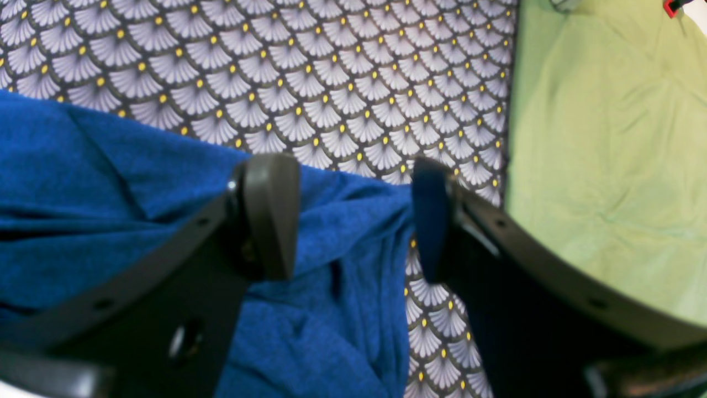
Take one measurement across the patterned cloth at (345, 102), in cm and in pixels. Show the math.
Physical size ≈ 36.6 cm
Edges: (72, 102), (507, 102)
Size in the image = 507 - 72 = 435 px
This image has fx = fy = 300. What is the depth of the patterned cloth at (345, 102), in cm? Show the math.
Distance = focal length * physical size / size in the image = 300 * 36.6 / 435 = 25.2 cm
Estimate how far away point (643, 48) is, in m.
0.401
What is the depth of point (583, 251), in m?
0.307
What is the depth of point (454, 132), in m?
0.290
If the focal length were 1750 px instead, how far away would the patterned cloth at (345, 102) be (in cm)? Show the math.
Distance = focal length * physical size / size in the image = 1750 * 36.6 / 435 = 147.2 cm
